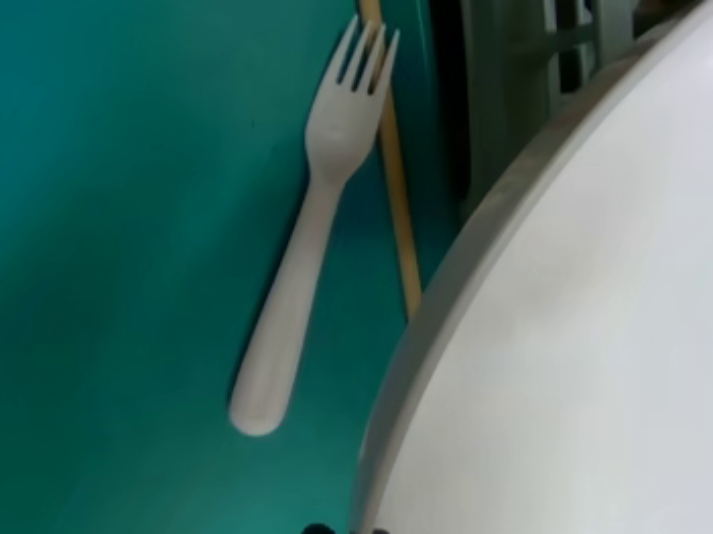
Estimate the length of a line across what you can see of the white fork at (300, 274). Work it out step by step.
Real size ≈ 16.1 cm
Edges: (257, 434), (370, 23)
Size in pixels = √((370 - 257)² + (434 - 23)²) = 426 px
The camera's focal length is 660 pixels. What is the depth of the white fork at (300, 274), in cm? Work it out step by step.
Depth = focal length × real size / size in pixels = 660 × 16.1 / 426 = 24.9 cm
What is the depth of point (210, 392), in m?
0.262
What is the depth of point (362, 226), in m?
0.258
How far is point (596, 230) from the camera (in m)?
0.094
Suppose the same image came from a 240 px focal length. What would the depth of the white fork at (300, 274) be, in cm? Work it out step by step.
Depth = focal length × real size / size in pixels = 240 × 16.1 / 426 = 9.1 cm
